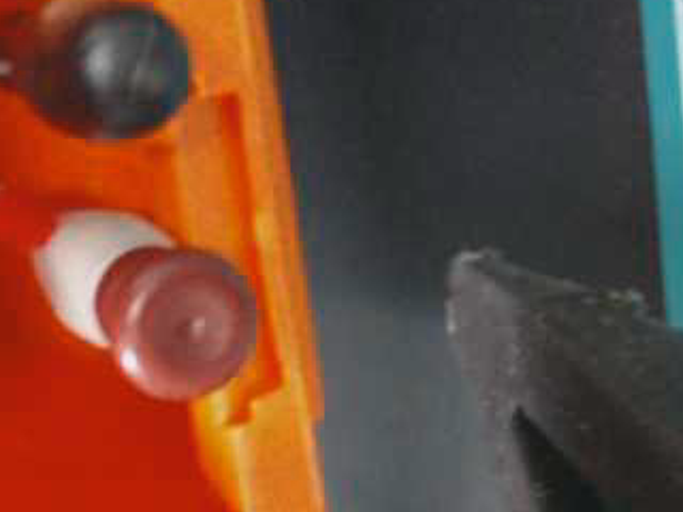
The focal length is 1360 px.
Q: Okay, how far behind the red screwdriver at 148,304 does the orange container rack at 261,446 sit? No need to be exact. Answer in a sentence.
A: The additional distance from the camera to the orange container rack at 261,446, beyond the red screwdriver at 148,304, is 38 mm.
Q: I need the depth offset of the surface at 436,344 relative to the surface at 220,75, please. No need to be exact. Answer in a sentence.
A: How much farther the surface at 436,344 is than the surface at 220,75 from the camera: 209 mm.
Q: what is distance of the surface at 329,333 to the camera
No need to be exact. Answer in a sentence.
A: Seen from the camera, the surface at 329,333 lies at a depth of 439 mm.
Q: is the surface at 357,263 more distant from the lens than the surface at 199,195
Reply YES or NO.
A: YES
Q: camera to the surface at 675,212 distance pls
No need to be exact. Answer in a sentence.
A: The surface at 675,212 has a depth from the camera of 325 mm.
